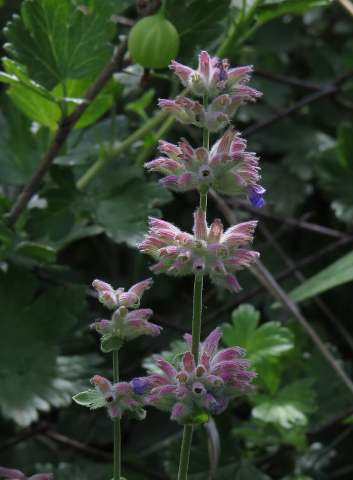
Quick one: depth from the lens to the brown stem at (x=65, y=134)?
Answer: As far as I can tell, the brown stem at (x=65, y=134) is 26.4 cm from the camera.
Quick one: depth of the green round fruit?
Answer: As far as I can tell, the green round fruit is 24.8 cm from the camera.
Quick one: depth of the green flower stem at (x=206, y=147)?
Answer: As far as I can tell, the green flower stem at (x=206, y=147) is 19.1 cm from the camera.
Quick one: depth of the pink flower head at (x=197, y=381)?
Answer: As far as I can tell, the pink flower head at (x=197, y=381) is 19.2 cm from the camera.
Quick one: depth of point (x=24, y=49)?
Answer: As far as I can tell, point (x=24, y=49) is 25.1 cm from the camera.
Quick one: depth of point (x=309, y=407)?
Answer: As far as I can tell, point (x=309, y=407) is 26.6 cm from the camera.
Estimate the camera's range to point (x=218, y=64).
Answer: Point (x=218, y=64) is at a depth of 19.7 cm.
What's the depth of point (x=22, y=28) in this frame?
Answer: Point (x=22, y=28) is at a depth of 25.0 cm.
